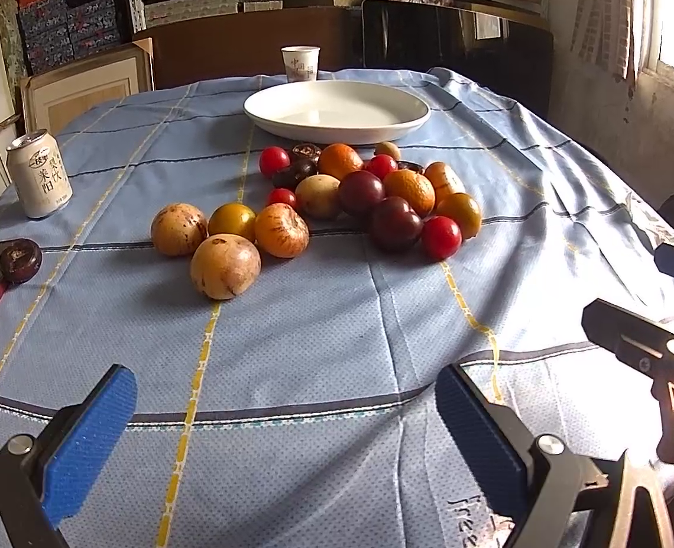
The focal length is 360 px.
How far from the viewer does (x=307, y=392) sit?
17.0cm

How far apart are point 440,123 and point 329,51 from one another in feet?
3.402

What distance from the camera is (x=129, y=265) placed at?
0.828 feet

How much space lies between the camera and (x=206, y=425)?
0.152 meters

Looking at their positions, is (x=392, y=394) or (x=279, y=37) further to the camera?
(x=279, y=37)

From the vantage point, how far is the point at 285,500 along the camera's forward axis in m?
0.126

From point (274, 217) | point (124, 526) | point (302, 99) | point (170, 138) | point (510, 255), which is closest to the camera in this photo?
point (124, 526)

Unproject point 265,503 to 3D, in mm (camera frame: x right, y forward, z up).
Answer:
(-26, 125, -94)

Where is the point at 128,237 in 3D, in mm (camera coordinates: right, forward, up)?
(-182, 279, 32)

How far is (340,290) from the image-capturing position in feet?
0.776

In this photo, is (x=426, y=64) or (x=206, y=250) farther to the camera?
(x=426, y=64)

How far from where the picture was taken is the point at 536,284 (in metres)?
0.235

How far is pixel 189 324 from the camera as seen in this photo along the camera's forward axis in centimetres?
21.0

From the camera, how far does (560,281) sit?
24.6 cm

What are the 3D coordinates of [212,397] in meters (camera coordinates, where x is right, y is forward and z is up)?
(-0.060, 0.165, -0.062)

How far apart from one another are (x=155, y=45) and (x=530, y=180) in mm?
1453

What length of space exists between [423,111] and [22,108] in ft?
5.507

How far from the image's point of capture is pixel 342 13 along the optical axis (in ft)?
3.936

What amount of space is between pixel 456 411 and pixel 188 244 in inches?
8.69

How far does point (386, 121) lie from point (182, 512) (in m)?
0.508

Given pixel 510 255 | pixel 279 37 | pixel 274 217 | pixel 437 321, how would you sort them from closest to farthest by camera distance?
pixel 437 321 < pixel 274 217 < pixel 510 255 < pixel 279 37

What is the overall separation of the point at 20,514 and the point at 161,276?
0.740 feet

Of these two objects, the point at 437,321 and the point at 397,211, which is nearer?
the point at 437,321
